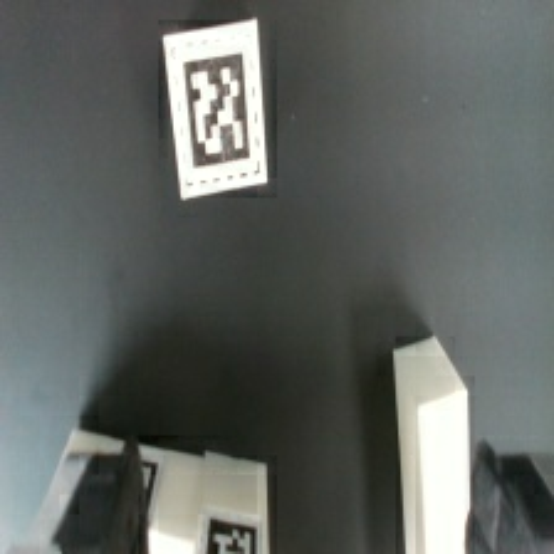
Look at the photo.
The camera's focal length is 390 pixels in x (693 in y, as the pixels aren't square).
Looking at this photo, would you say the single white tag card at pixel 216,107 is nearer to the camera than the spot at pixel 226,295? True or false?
true

